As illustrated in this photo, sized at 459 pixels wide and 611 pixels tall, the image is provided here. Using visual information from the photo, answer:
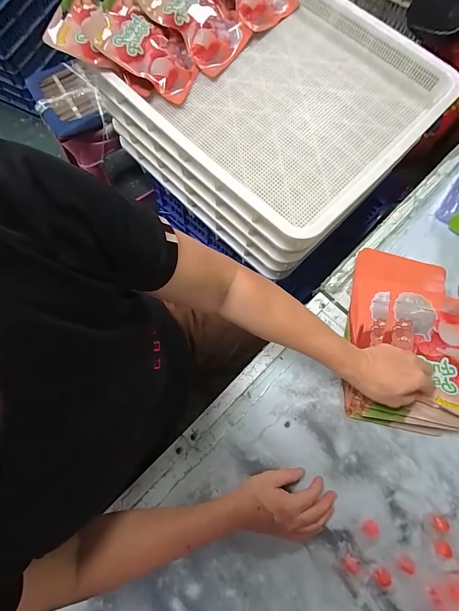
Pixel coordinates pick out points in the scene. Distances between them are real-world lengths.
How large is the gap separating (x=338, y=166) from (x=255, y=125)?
193 millimetres

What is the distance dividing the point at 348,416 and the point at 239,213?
427 mm

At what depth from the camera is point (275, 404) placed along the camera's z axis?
1.805 ft

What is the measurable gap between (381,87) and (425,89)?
85 millimetres

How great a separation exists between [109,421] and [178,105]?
0.633 metres

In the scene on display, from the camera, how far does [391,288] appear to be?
1.895ft

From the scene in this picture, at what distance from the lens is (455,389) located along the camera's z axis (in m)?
0.535

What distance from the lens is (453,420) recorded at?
50.9 cm

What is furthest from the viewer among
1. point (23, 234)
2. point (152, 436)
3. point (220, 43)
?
point (220, 43)

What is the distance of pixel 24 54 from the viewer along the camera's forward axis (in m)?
1.178

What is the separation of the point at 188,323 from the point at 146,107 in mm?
435

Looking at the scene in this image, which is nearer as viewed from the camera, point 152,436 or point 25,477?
point 25,477

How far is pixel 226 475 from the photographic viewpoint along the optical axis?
50.5 centimetres

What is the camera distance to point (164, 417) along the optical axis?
1.349 feet

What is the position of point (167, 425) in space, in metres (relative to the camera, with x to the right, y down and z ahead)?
(-0.085, 0.160, 0.410)

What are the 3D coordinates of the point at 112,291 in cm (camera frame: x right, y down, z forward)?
(-10.0, -1.1, 25.7)

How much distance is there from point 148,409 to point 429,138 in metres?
1.046

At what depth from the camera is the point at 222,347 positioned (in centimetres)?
66.1

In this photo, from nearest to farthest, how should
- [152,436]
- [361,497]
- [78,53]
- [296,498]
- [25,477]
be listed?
[25,477] → [152,436] → [296,498] → [361,497] → [78,53]

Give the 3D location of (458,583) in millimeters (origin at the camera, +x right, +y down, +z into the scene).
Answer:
(329, 406, 485)

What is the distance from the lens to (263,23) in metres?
0.698

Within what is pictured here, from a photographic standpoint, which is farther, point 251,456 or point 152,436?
point 251,456
